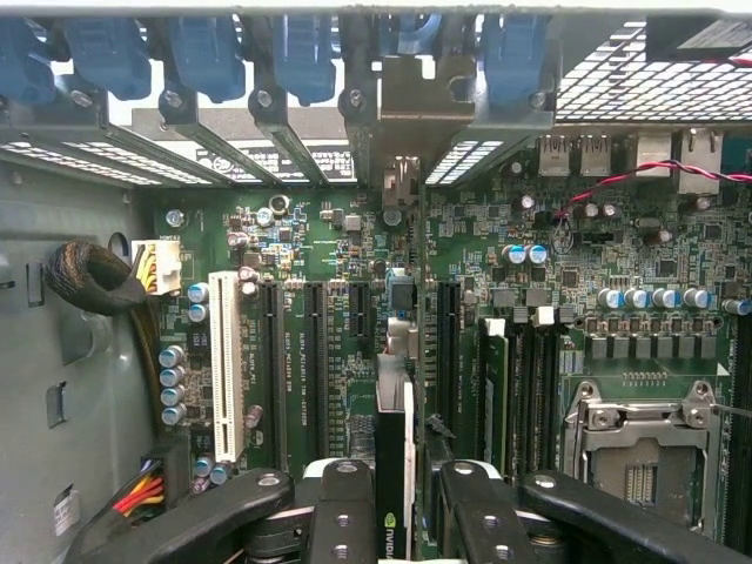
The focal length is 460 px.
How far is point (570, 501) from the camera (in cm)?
9.1
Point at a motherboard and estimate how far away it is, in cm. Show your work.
Location: (562, 334)
Opposite edges: (162, 298), (735, 349)
Size in the image = sqrt((735 - 162)^2 + (349 - 298)^2) = 575 px
Physical size ≈ 27.4 cm
Distance from the camera = focal length * physical size / size in the image = 460 * 27.4 / 575 = 21.9 cm
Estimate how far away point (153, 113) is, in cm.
10.6
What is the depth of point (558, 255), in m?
0.215
